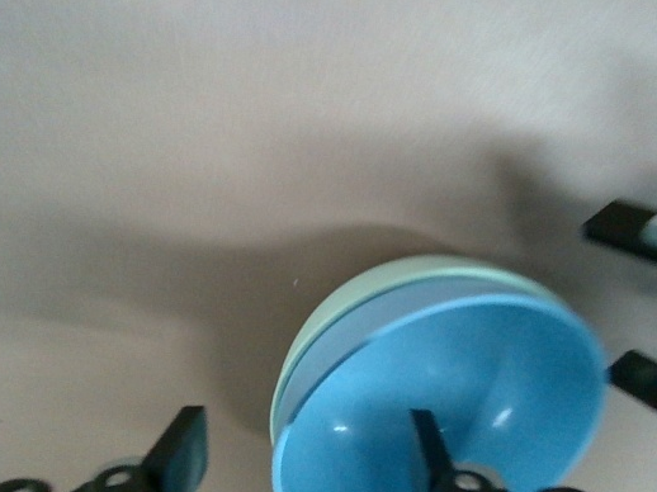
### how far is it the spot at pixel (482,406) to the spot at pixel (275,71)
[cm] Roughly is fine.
18 cm

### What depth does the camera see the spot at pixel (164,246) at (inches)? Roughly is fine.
8 in

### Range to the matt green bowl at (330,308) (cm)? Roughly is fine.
19 cm

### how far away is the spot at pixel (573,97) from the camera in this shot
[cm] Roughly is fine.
21 cm

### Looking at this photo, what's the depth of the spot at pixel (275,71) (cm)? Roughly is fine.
19 cm

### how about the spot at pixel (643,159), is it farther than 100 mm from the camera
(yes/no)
yes

